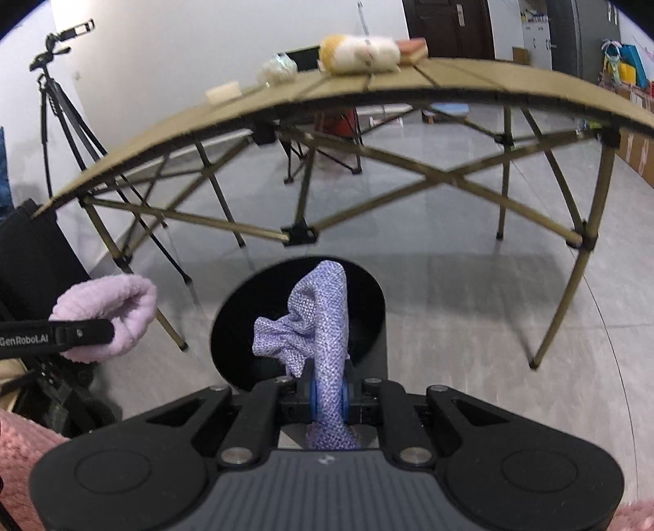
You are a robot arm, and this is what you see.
<question>What is the distance between the camera and the thinner purple knitted rag at [319, 327], in centimeters? Digits only.</question>
<answer>12.8</answer>
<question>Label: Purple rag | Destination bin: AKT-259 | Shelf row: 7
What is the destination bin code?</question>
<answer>The destination bin code is AKT-259.</answer>
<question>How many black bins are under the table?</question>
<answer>There is one black bin under the table.</answer>
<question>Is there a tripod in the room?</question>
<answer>Yes, a black one.</answer>
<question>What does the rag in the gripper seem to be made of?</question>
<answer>It seems to be made of knitted or woven fabric.</answer>
<question>How far from the camera would you say pixel [268, 192] is, in centimeters? Digits only.</question>
<answer>126.8</answer>
<question>I'm checking: pixel [292, 173] further than 66 centimeters from the camera?</question>
<answer>yep</answer>
